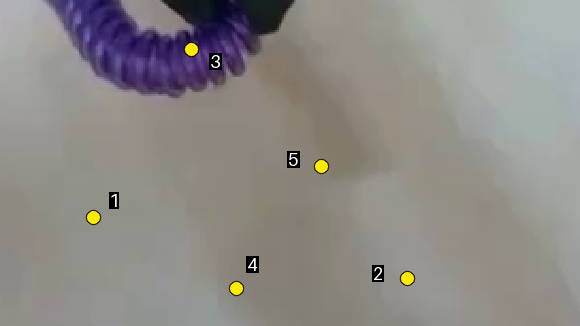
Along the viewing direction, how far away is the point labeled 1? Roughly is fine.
Somewhere near 13cm.
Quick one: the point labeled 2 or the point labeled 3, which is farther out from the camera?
The farther one is the point labeled 2.
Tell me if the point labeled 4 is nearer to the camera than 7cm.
No.
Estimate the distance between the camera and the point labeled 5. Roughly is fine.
15cm or so.
